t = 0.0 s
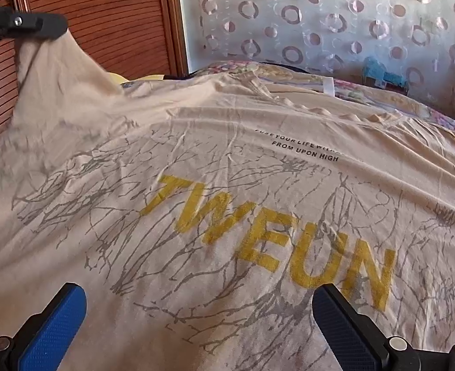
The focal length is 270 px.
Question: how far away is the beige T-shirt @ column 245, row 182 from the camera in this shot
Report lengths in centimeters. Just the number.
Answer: 23.3

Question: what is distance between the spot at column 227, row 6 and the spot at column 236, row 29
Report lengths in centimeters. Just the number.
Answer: 19.8

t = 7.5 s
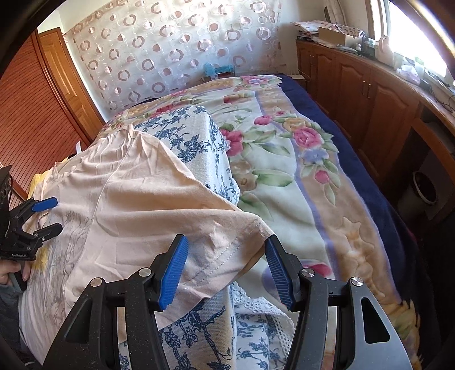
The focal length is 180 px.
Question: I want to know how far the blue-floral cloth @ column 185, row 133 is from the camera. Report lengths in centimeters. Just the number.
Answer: 23.8

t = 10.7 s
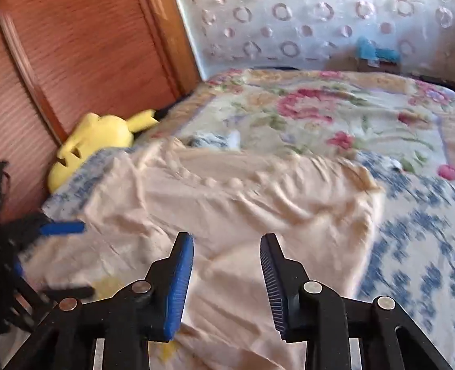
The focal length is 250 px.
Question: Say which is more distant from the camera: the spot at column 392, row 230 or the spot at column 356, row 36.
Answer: spot at column 356, row 36

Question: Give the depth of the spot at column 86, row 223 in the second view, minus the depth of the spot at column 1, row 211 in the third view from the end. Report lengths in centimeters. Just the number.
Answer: -3.5

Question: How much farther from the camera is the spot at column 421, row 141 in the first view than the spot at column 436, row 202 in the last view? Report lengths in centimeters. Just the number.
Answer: 6.7

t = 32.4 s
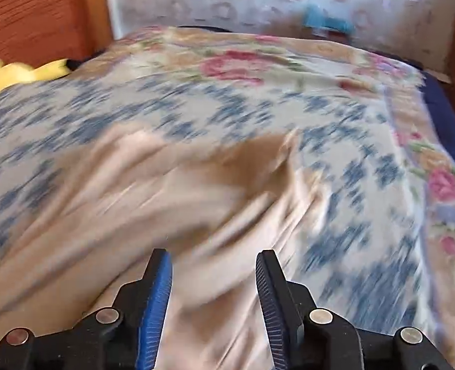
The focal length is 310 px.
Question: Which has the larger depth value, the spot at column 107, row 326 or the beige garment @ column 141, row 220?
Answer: beige garment @ column 141, row 220

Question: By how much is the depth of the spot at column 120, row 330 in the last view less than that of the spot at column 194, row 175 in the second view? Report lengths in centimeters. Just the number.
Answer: 11.7

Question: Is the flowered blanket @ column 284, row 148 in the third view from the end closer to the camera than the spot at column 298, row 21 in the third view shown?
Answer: yes

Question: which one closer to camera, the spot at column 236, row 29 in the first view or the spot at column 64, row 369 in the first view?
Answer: spot at column 64, row 369 in the first view

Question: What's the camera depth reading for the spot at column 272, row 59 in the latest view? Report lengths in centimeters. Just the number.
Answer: 107.7

